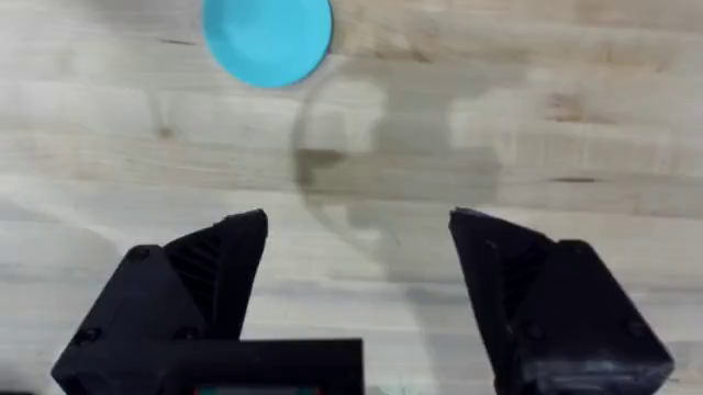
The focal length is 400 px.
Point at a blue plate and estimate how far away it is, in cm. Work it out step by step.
Pixel: (267, 34)
Opposite edges: (207, 43), (328, 43)
Span in pixels = 328 - 207 = 121 px
True span ≈ 10.9 cm
Distance = focal length × true span / span in pixels = 400 × 10.9 / 121 = 36.0 cm
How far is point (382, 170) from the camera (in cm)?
39.7
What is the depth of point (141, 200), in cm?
39.5
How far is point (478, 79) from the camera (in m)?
0.38
